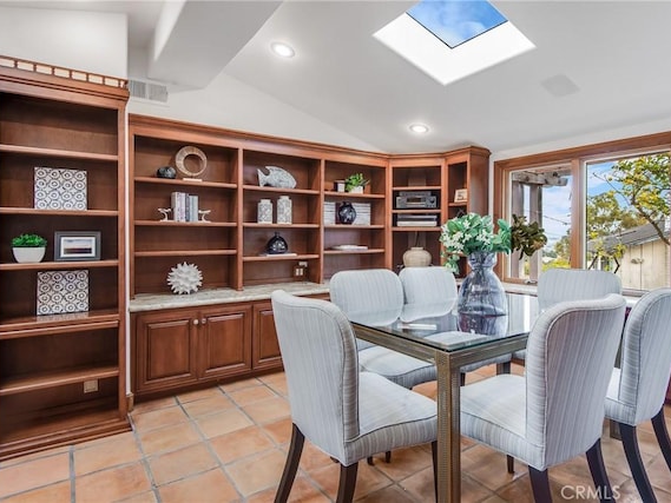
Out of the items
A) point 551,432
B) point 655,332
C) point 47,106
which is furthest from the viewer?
point 47,106

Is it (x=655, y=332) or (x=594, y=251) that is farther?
(x=594, y=251)

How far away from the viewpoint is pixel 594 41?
8.01ft

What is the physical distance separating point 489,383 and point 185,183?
278cm

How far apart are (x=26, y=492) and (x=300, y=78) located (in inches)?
132

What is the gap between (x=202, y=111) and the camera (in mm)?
3642

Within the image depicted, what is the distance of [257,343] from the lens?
3522 millimetres

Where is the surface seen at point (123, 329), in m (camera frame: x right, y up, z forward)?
(-1.36, -0.50, 2.63)

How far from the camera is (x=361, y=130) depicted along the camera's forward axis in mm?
4321

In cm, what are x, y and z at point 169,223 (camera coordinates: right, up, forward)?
(-136, 23, 334)

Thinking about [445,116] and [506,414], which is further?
[445,116]

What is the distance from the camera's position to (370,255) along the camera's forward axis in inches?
189

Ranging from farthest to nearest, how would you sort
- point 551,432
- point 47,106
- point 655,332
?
point 47,106
point 655,332
point 551,432

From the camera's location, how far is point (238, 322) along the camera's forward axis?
3405mm

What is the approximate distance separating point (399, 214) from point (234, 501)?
334cm

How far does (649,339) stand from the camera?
1.69 metres

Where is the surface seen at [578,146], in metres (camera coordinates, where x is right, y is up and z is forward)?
(2.23, 0.96, 3.61)

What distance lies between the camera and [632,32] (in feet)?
7.63

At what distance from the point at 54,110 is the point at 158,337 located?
1.68 meters

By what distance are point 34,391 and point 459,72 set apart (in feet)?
12.4

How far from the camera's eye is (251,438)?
2.51 meters

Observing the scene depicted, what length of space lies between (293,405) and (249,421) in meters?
1.19

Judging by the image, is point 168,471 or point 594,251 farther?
point 594,251
